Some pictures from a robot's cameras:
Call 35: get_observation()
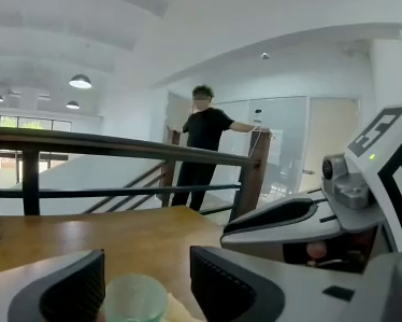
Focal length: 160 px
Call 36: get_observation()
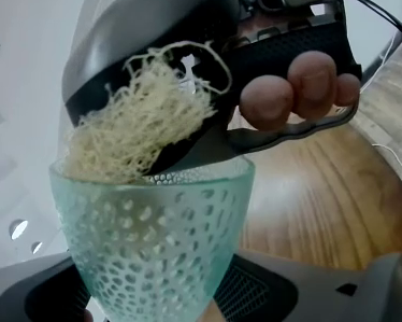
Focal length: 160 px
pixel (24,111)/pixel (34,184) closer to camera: pixel (24,111)
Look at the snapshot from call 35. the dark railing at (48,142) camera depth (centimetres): 39
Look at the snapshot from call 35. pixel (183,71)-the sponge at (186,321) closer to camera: sponge at (186,321)
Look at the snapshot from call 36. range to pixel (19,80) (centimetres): 116
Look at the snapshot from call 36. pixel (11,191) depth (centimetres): 213
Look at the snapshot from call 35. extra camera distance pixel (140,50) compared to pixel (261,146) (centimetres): 151
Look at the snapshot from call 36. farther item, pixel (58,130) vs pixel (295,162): pixel (58,130)
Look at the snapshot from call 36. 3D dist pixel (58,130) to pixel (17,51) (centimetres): 123
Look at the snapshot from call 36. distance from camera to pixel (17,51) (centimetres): 94
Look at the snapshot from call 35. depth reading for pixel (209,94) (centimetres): 193
